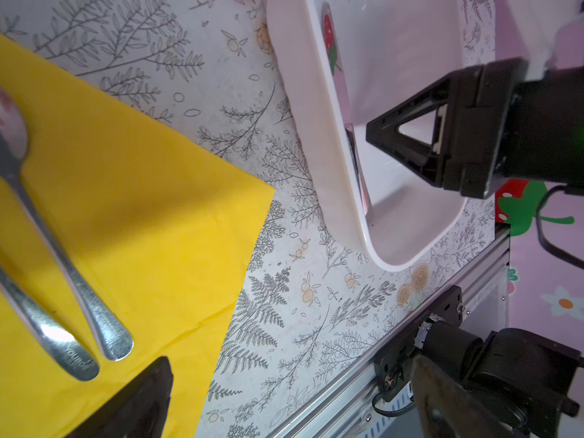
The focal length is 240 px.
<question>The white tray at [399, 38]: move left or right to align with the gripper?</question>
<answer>Left.</answer>
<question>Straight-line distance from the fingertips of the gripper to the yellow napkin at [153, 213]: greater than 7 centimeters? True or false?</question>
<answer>True.</answer>
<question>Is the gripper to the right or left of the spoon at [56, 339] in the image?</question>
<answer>Right.</answer>
